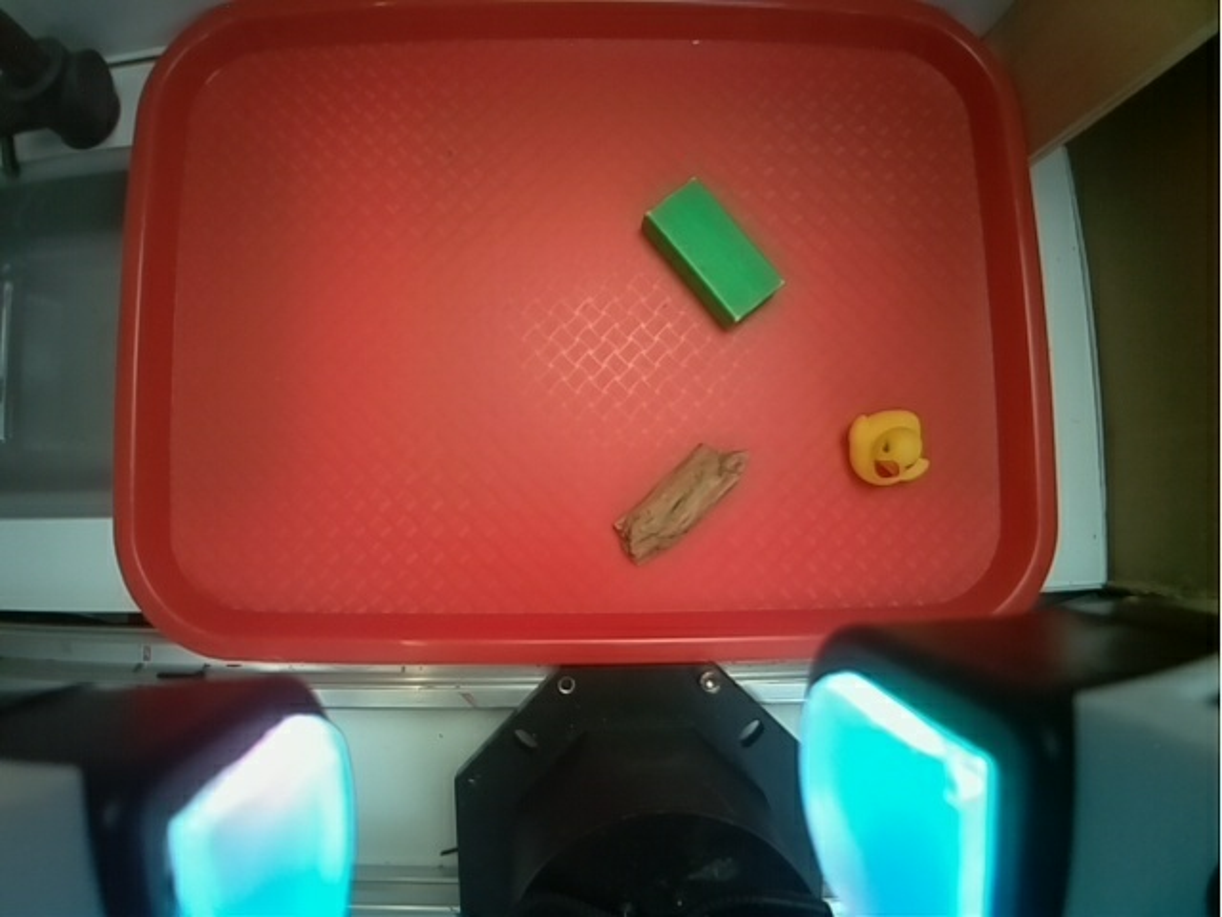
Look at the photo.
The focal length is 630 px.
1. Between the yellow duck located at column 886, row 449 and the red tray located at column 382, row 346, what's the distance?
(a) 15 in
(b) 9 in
b
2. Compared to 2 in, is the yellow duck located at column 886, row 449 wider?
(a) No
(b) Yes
a
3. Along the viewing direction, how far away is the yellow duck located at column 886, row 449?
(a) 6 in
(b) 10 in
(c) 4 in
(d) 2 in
b
